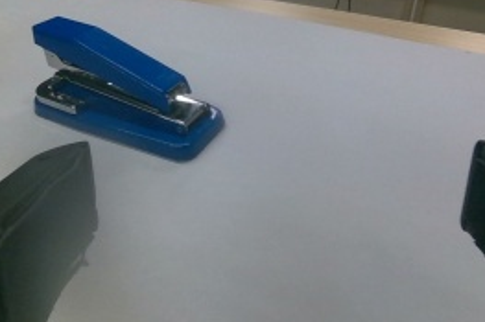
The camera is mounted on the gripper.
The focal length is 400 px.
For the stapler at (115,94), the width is 2.3 in.
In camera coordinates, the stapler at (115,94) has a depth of 10.0 in.
